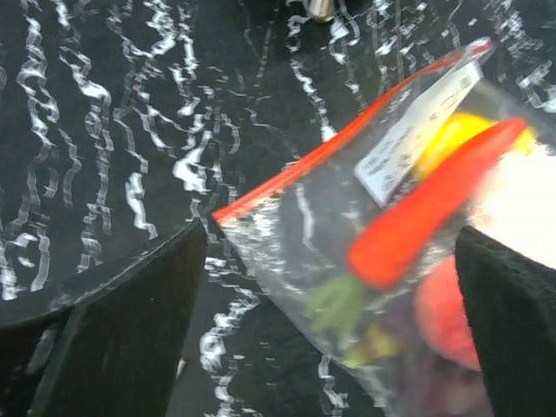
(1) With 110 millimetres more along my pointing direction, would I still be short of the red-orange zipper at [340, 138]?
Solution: Yes.
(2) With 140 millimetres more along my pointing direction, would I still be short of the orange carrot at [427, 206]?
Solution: No.
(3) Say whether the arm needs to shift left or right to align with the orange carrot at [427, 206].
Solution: Right.
